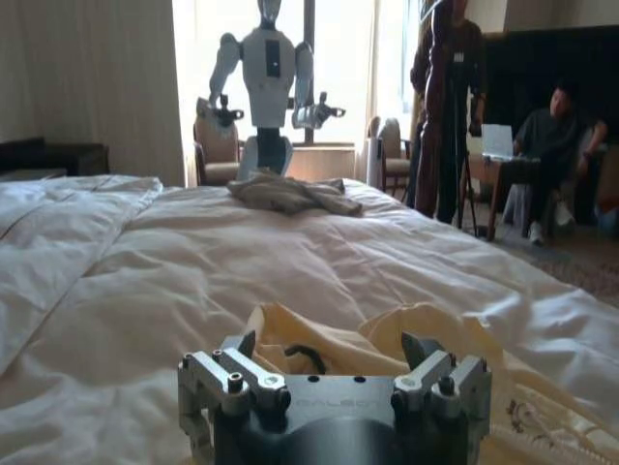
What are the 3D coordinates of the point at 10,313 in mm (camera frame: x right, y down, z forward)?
(-473, 91, 486)

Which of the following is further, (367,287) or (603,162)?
(603,162)

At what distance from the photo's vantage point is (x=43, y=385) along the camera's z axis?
0.429 metres

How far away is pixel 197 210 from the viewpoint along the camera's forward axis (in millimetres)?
1117

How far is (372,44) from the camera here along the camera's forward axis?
4.592m

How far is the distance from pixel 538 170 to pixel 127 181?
137.53 inches

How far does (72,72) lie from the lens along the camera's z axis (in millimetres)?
2727

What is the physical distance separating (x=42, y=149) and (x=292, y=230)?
2480 millimetres

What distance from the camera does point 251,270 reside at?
714 mm

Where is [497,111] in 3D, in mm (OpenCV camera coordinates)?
(2225, -1123, 3795)

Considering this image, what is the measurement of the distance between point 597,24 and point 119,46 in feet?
17.830

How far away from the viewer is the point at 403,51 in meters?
4.752

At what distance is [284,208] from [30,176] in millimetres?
1562

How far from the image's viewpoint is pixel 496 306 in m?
0.601

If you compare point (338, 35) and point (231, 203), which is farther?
point (338, 35)

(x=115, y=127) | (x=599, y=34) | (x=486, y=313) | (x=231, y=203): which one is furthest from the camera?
(x=599, y=34)

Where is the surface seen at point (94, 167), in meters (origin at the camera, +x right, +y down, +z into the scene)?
(-1.772, -0.413, 2.516)

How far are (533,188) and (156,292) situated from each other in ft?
12.502

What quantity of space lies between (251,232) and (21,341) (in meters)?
0.538

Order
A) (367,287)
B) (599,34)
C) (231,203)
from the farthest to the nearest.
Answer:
(599,34) > (231,203) > (367,287)

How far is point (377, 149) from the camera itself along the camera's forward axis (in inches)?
141.19

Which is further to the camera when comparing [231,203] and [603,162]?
[603,162]

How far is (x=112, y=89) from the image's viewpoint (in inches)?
112.67
